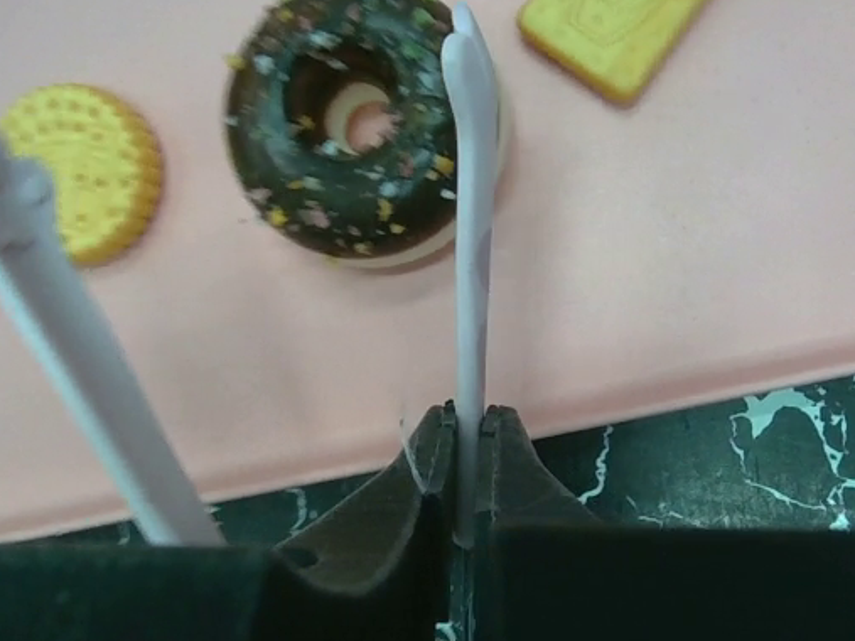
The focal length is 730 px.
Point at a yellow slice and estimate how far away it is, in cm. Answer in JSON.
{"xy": [68, 125], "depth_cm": 19.4}
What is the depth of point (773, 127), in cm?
18.2
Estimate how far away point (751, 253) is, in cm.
18.3
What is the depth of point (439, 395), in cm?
19.3
